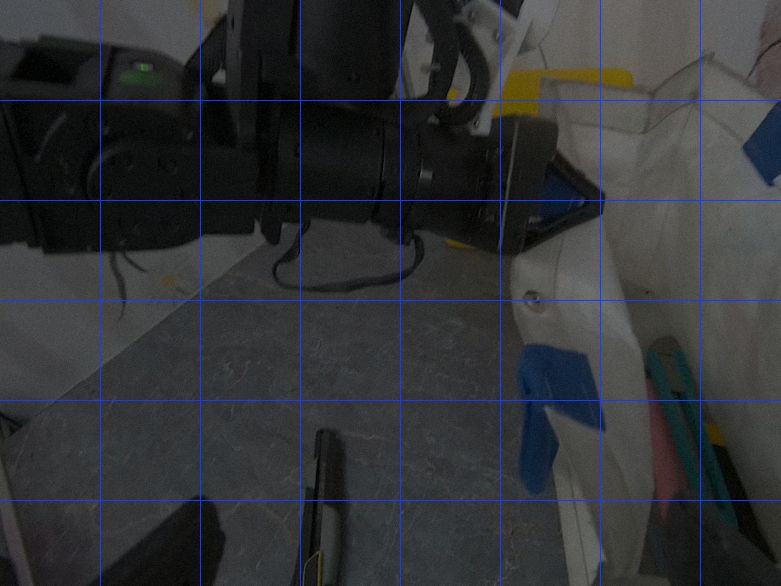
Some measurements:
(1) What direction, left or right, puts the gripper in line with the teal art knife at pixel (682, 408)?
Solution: right
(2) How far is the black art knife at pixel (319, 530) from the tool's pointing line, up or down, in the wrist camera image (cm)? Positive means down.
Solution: 25.4
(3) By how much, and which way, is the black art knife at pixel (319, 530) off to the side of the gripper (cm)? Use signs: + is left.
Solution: 9.5
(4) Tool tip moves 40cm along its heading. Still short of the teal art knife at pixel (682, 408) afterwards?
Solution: No
